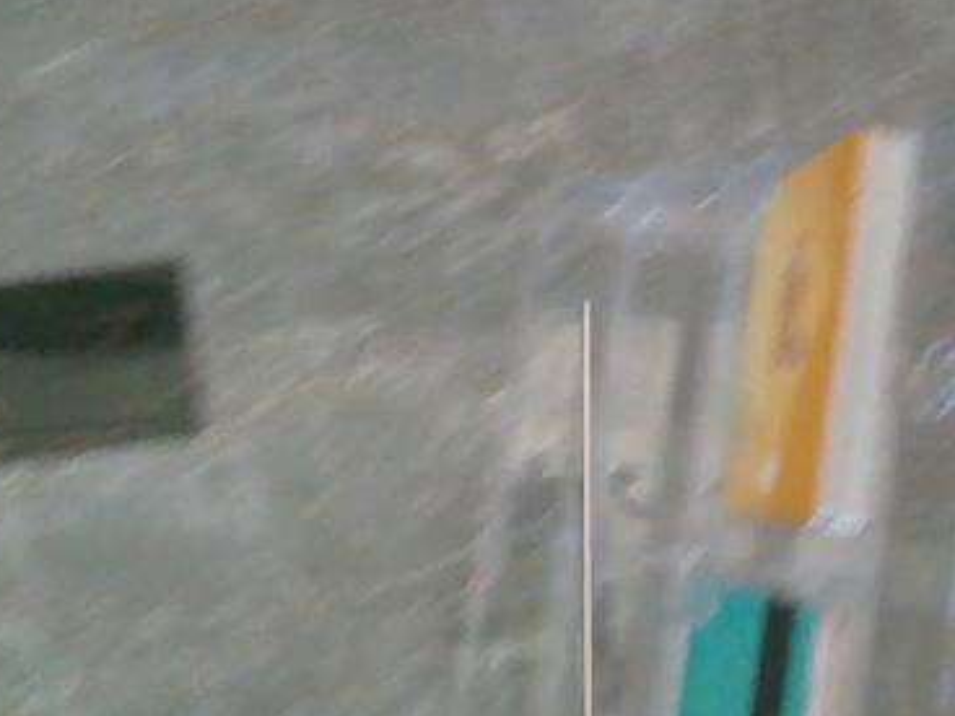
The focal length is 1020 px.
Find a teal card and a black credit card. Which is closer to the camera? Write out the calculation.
Teal card: at (725, 696), depth ~ 23.0 cm
Black credit card: at (40, 367), depth ~ 29.6 cm
Compare the depths: 23.0 < 29.6
Answer: teal card
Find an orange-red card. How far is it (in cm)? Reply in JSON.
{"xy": [805, 369], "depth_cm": 22.3}
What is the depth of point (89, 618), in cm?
29.1
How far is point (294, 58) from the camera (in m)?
0.309
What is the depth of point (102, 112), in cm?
30.4
